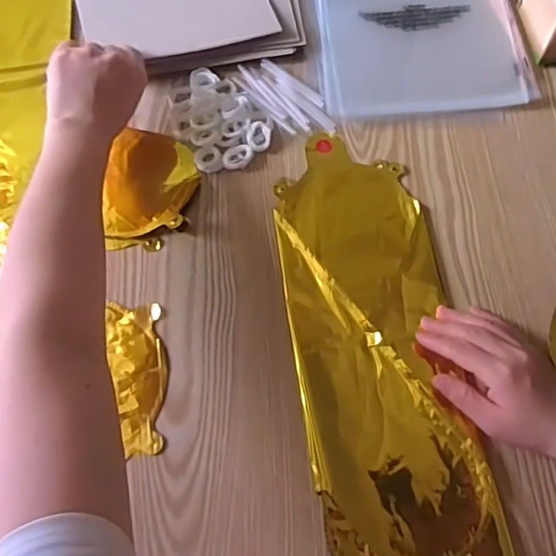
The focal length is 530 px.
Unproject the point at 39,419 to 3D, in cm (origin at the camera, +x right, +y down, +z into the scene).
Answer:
(-12.4, 7.4, 30.3)

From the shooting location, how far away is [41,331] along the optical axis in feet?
1.076

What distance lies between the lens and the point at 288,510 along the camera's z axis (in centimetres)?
41.5

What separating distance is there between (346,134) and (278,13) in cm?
15.9

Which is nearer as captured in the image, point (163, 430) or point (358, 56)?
point (163, 430)

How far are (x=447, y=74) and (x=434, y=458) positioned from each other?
0.376m

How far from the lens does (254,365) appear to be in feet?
1.486

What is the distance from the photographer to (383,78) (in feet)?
1.756

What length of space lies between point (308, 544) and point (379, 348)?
15.8 cm

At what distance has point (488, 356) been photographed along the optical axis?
0.389 meters

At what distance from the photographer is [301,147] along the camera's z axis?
51.9cm

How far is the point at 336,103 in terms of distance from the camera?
52.7 cm

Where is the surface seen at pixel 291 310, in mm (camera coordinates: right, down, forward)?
(13, 27, 462)

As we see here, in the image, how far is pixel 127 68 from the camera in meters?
0.485

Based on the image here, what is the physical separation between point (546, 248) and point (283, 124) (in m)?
0.278

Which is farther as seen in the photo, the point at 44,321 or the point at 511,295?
the point at 511,295

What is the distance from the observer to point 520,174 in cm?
48.8

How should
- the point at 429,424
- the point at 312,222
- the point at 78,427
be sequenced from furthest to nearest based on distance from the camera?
the point at 312,222
the point at 429,424
the point at 78,427

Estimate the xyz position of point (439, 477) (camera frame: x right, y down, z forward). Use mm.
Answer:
(126, 155, 404)

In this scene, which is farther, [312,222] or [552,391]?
[312,222]

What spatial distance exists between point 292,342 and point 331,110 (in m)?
0.237

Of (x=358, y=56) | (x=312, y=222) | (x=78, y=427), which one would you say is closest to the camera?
(x=78, y=427)

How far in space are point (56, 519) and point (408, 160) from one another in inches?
15.79
